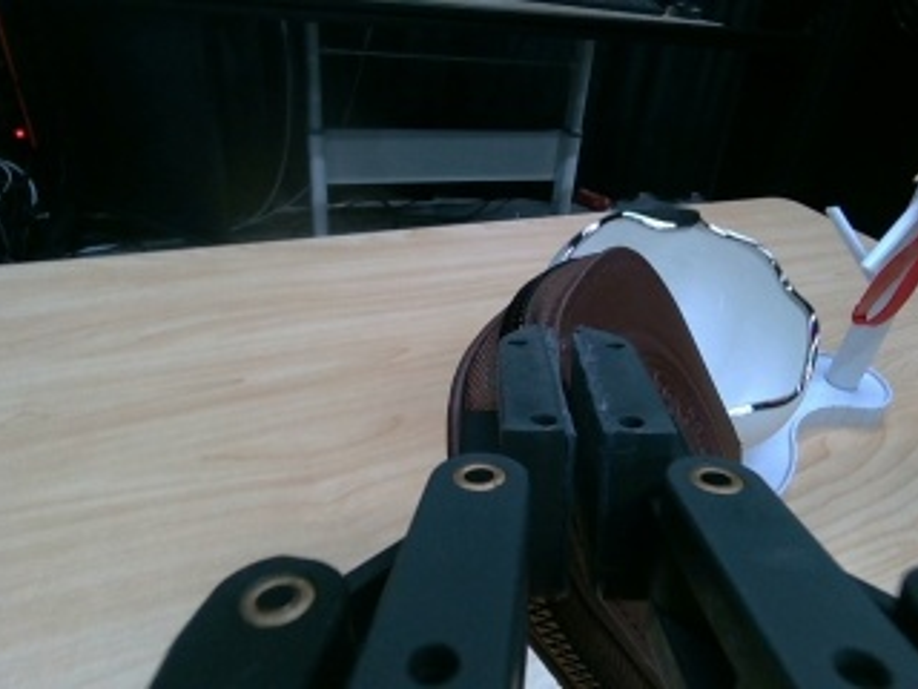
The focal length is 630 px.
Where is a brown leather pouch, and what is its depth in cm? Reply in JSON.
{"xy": [606, 650], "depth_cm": 9.3}
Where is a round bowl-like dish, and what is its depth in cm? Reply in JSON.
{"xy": [755, 325], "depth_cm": 32.7}
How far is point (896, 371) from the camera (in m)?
0.43
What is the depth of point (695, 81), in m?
1.78
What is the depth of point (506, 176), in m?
1.91
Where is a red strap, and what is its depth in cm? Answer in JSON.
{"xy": [902, 274], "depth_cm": 32.3}
